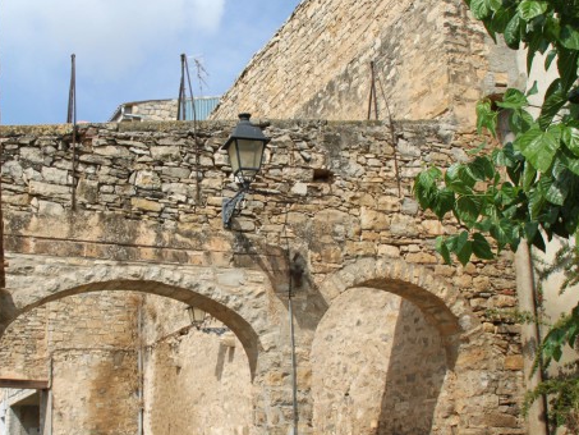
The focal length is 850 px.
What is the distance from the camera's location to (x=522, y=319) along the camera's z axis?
9.32m

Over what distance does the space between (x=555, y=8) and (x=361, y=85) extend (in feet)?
30.4

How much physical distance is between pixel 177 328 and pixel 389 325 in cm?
691

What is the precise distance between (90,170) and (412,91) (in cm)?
473

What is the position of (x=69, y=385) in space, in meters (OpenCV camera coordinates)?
(-4.79, 3.66, 18.05)

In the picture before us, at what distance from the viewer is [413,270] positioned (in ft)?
29.7

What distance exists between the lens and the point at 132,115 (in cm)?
2668

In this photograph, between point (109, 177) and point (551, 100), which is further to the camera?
point (109, 177)

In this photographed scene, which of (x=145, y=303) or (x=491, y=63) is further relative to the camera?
(x=145, y=303)

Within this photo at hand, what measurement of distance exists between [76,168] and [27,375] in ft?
37.0

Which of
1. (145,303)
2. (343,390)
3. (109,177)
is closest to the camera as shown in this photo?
(109,177)

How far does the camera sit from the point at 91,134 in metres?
8.22

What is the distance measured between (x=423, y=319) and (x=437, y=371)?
31.1 inches

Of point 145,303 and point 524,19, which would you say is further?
point 145,303

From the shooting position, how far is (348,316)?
1186 centimetres

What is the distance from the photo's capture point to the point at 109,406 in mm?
18171

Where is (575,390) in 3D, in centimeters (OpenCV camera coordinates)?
(275, 167, 826)

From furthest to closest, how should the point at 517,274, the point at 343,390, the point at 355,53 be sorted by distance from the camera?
the point at 355,53
the point at 343,390
the point at 517,274

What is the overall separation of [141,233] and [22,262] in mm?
1173

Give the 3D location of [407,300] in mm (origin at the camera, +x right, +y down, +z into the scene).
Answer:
(1412, 997, 10255)

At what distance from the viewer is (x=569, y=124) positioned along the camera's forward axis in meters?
3.20

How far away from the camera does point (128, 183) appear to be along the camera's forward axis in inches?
326

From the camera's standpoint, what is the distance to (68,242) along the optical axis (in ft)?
25.6
